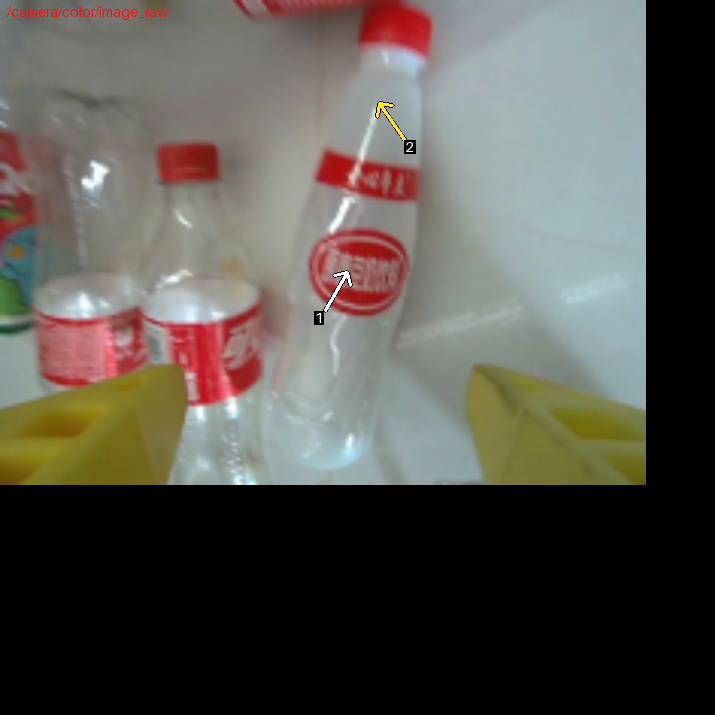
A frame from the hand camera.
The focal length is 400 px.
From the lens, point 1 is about 162mm away.
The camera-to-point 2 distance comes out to 162mm.
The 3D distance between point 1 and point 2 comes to 70mm.
